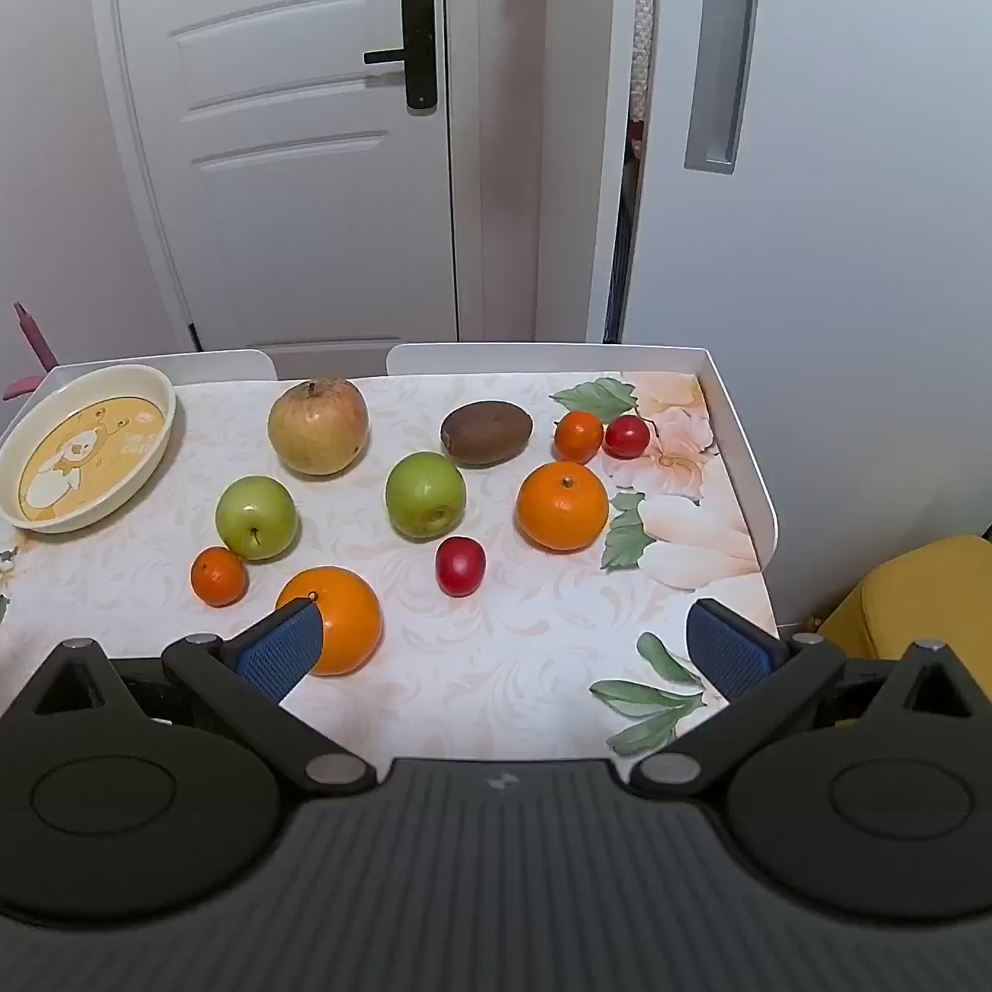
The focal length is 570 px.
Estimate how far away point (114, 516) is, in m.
0.38
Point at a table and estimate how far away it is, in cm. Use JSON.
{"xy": [493, 671], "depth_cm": 30.8}
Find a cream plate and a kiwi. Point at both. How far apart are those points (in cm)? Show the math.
Cream plate: at (85, 458), depth ≈ 41.6 cm
Kiwi: at (486, 433), depth ≈ 40.0 cm
Gap in the image plane ≈ 36.6 cm
Depth gap = 41.6 - 40.0 = 1.6 cm
Total distance = √(gap in the image plane² + depth gap²) = √(36.6² + 1.6²) = 36.6 cm
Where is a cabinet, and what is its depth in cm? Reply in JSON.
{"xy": [874, 266], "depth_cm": 46.8}
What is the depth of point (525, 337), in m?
1.50
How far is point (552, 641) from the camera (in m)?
0.32
